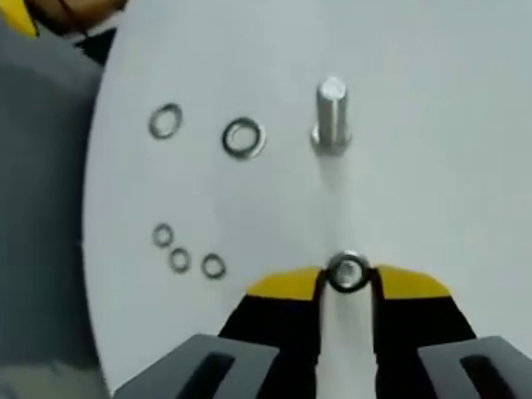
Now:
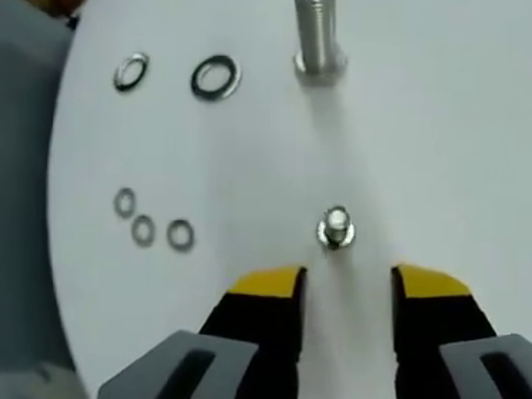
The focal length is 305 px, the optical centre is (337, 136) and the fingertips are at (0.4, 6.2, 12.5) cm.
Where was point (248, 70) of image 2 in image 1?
[271, 135]
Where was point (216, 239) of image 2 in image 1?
[244, 272]
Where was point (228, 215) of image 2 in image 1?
[252, 256]
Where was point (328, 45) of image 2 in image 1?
[340, 125]
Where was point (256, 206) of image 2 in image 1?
[277, 249]
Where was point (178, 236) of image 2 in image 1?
[211, 267]
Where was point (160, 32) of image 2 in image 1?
[188, 83]
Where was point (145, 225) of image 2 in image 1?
[181, 256]
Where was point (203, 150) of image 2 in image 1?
[233, 200]
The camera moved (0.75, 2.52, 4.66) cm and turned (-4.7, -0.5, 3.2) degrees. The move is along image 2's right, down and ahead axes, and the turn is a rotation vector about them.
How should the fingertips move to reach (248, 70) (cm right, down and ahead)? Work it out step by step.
In image 1: (271, 135)
Lens distortion: small
Without the rotation = (271, 135) rotated by (4.7, 0.5, -3.2) degrees = (273, 114)
Parallax in y = 114 - 70 = 44 px
Pixels from centre = 114 - 136 = -22 px
Depth = (focal length · move down - pixels from centre · move ahead) / parallax = (305 · 2.52 - (-22) · 4.66) / 44 = (768.6 - (-102.52)) / 44 = 871.12 / 44 = 19.8 cm
Right of the camera ≈ -6.1 cm
Down from the camera ≈ -4.5 cm
From the fingertips = (right, down, depth) - fingertips = (-6.1, -4.5, 19.8) - (0.4, 6.2, 12.5) = (-6.5, -10.7, 7.3) cm
Would closing now pinch that exact spot? no
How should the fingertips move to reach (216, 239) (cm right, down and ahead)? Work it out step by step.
In image 1: (244, 272)
Lens distortion: significant, but it mostly cancels in the depth
Without the rotation = (244, 272) rotated by (4.7, 0.5, -3.2) degrees = (257, 247)
Parallax in x = 257 - 216 = 41 px
Pixels from centre = 257 - 337 = -80 px
Depth = (focal length · move right - pixels from centre · move ahead) / parallax = (305 · 0.75 - (-80) · 4.66) / 41 = (228.75 - (-372.8)) / 41 = 601.55 / 41 = 14.7 cm
Right of the camera ≈ -6.4 cm
Down from the camera ≈ 5.5 cm
From the fingertips = (right, down, depth) - fingertips = (-6.4, 5.5, 14.7) - (0.4, 6.2, 12.5) = (-6.8, -0.7, 2.2) cm
Would closing now pinch that exact spot? no
